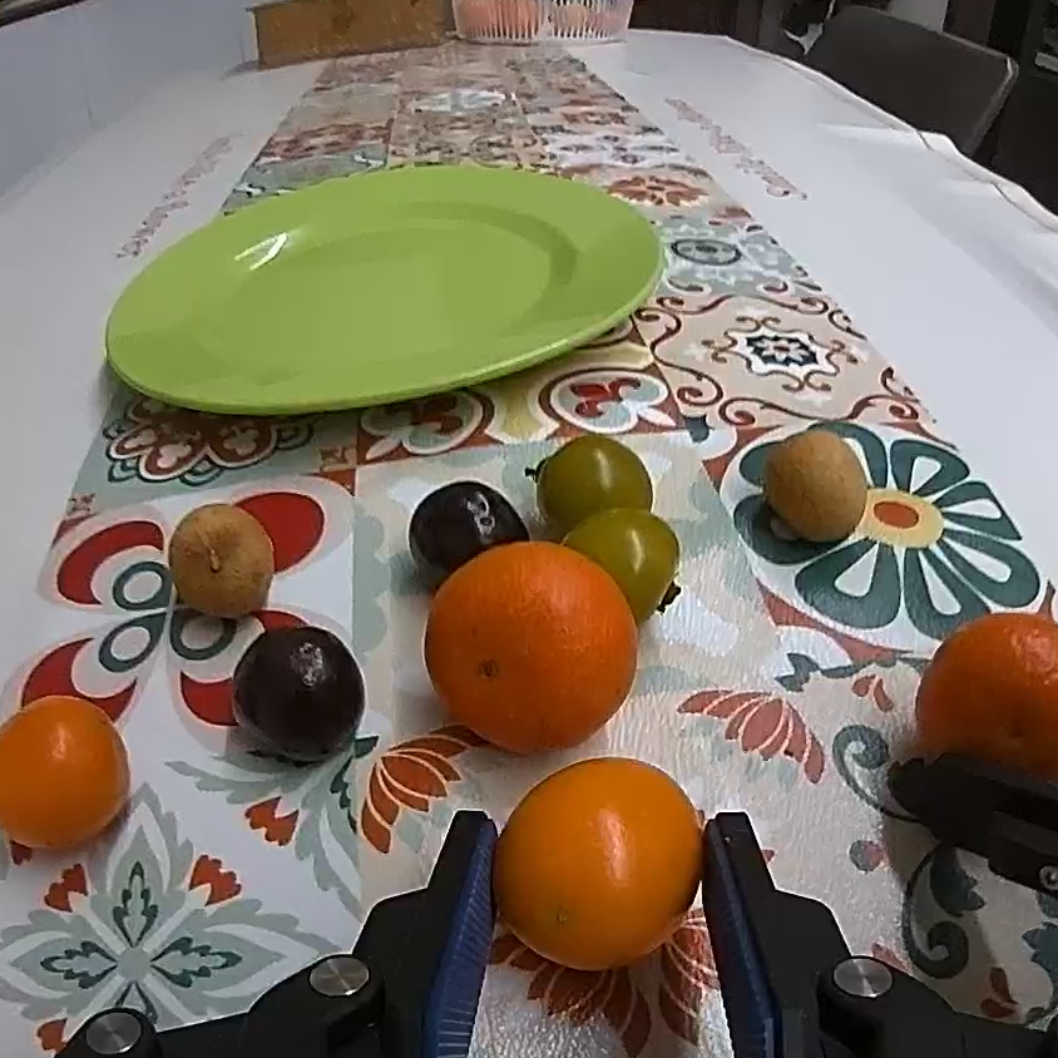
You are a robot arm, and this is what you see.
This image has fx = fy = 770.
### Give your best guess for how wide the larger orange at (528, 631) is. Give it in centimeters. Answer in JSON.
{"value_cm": 4}

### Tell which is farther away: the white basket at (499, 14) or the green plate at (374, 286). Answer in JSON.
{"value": "white basket"}

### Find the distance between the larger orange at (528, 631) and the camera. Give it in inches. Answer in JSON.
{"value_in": 5}

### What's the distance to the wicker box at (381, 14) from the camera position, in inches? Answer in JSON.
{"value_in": 29}

